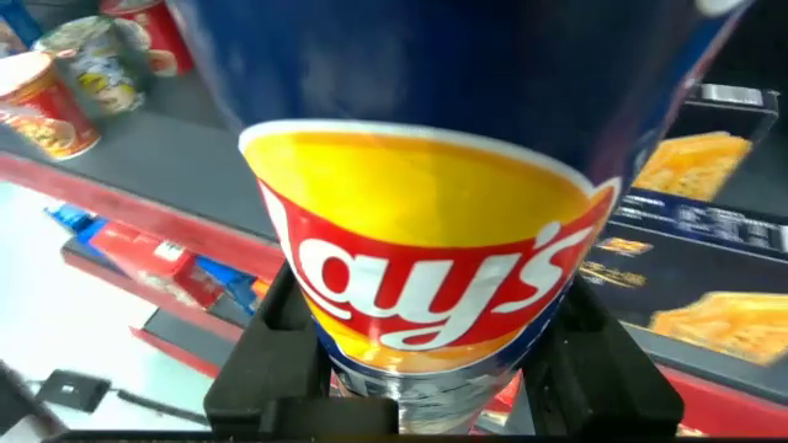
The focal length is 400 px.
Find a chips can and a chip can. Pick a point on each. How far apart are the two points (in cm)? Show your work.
Chips can: at (447, 148), depth ≈ 4.0 cm
Chip can: at (86, 48), depth ≈ 49.8 cm
Difference in the image plane ≈ 43.8 cm
Depth difference = 49.8 − 4.0 = 45.8 cm
Straight-line distance = √(difference in the image plane² + depth difference²) = √(43.8² + 45.8²) = 63.4 cm
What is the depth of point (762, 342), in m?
0.209
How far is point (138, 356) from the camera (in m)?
1.385
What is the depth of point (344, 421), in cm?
6.3
